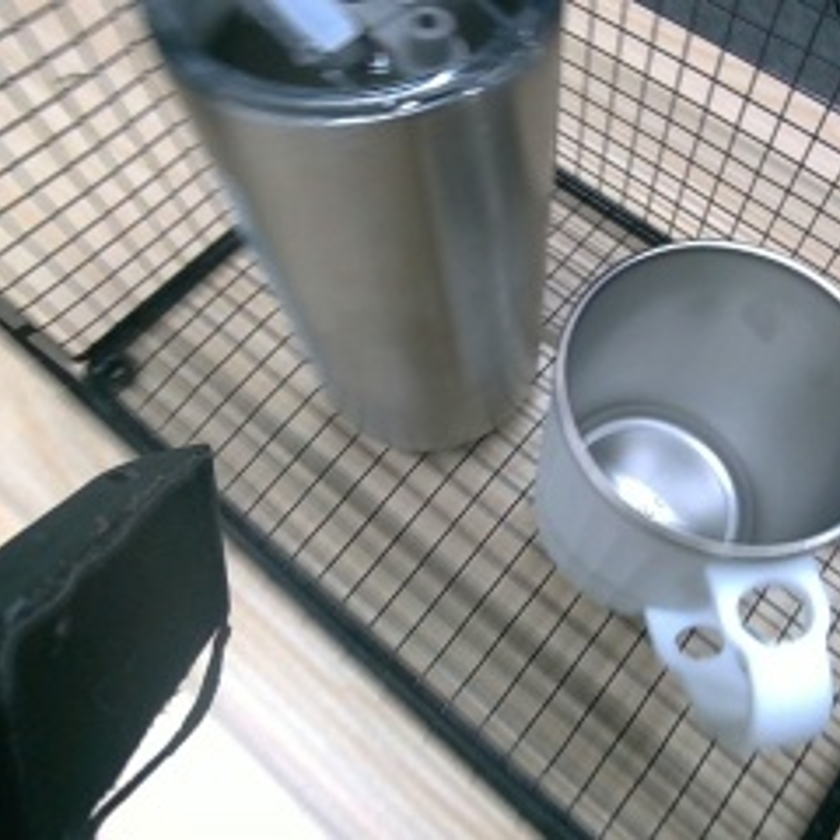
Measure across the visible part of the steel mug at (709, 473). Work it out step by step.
True size: about 12.3 cm
Edges: (660, 655), (770, 254)
Size in the image = sqrt((770 - 660)^2 + (655 - 254)^2) = 416 px
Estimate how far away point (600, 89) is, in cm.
37.4
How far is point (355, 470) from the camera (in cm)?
29.3
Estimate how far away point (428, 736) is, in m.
0.258
